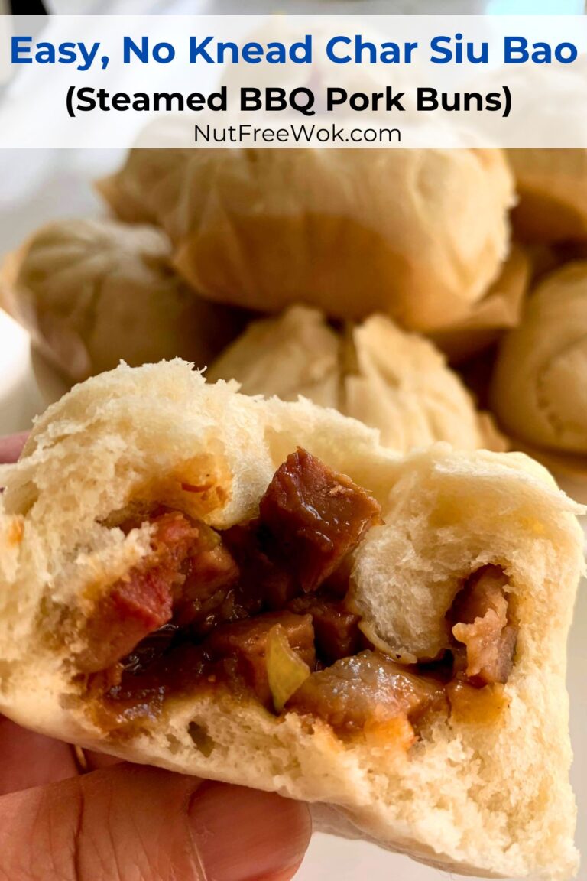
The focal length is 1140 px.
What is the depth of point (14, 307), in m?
0.306
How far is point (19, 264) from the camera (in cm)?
30.6
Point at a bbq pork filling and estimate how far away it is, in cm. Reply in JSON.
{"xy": [283, 621], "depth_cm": 15.4}
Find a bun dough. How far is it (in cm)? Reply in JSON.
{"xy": [335, 226], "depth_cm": 25.3}
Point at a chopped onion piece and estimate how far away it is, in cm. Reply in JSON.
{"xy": [283, 668], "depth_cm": 14.7}
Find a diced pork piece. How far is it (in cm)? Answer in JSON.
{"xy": [365, 694], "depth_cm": 14.6}
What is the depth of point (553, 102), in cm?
28.8
